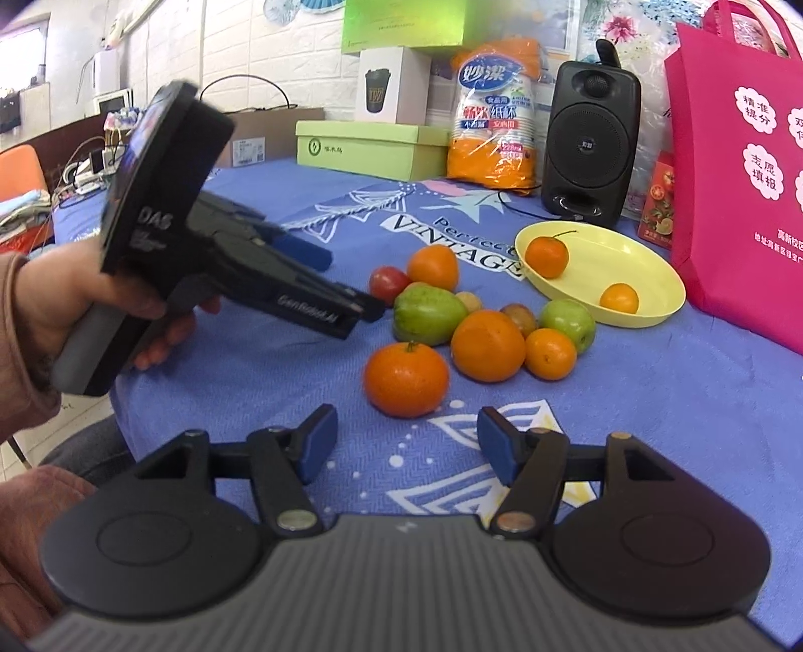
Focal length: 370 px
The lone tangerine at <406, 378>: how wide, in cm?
4.1 cm, roughly.
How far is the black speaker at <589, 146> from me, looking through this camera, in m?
0.408 m or so.
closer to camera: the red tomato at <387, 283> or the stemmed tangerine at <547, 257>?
The red tomato is closer to the camera.
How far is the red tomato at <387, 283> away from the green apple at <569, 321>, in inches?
It's about 5.1 in.
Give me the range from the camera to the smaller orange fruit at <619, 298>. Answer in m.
I'd say 0.267 m.
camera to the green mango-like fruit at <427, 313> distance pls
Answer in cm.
It's roughly 22.4 cm from the lens.
